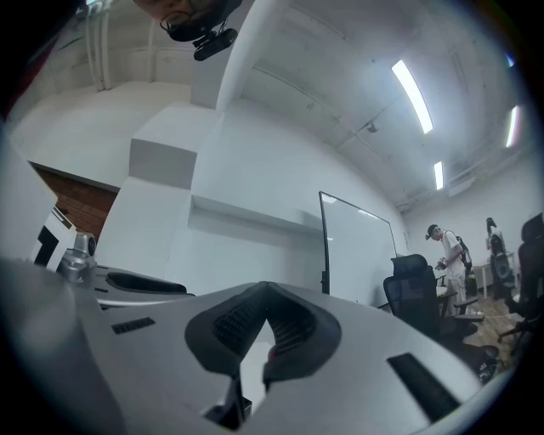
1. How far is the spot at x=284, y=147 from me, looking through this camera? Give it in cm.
It's about 120.6 centimeters away.
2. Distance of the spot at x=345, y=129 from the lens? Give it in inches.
I'd estimate 60.1 inches.
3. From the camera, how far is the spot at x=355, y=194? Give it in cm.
Around 162.6 centimeters.
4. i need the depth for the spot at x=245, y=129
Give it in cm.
Maybe 104.4 centimeters.
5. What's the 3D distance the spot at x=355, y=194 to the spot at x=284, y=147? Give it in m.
The distance is about 1.213 meters.
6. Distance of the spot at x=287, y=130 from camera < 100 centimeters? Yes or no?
no
